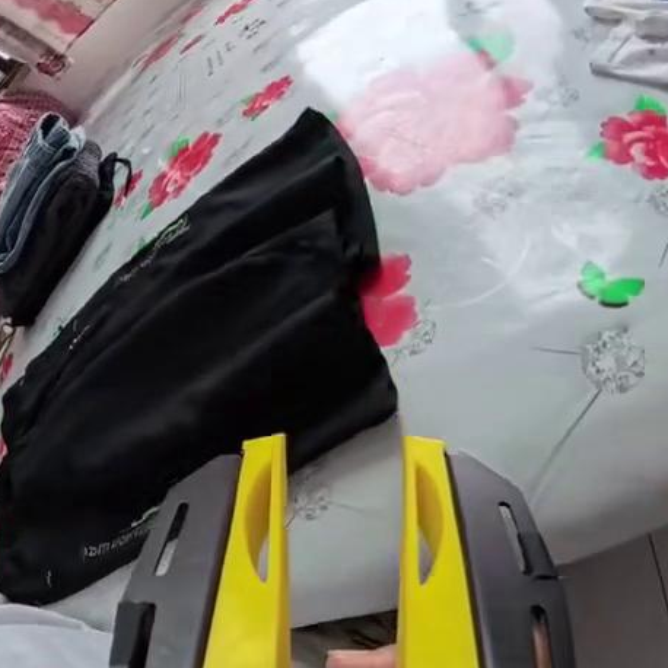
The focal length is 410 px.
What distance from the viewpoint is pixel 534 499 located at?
6.78 inches

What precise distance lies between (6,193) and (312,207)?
0.732m

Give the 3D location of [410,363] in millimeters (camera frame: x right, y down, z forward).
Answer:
(45, 16, 238)

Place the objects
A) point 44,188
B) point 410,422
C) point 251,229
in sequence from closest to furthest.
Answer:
point 410,422, point 251,229, point 44,188

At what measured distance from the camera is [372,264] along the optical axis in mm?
291

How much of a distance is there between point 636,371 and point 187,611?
0.691 feet

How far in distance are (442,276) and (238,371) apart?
0.481 ft

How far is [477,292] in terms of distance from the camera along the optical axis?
238 millimetres

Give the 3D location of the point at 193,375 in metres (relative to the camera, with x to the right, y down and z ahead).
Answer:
(-0.112, 0.030, 0.314)

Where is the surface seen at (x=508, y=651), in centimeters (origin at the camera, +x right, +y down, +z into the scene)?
(3.1, 5.1, 5.0)

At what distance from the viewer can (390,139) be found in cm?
34.3

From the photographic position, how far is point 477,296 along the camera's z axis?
23.6 cm

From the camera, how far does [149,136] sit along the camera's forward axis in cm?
74.6

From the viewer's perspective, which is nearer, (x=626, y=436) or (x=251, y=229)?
(x=626, y=436)

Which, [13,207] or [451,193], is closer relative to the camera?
[451,193]

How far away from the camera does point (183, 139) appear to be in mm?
619

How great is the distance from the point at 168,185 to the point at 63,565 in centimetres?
51.0

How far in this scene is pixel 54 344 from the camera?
515mm

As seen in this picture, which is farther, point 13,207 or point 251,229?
point 13,207

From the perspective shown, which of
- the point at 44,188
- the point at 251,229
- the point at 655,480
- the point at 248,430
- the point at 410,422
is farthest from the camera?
the point at 44,188

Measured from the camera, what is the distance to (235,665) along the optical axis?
4.9cm

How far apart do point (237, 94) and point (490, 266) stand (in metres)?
0.534

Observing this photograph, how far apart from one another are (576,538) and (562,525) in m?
0.012
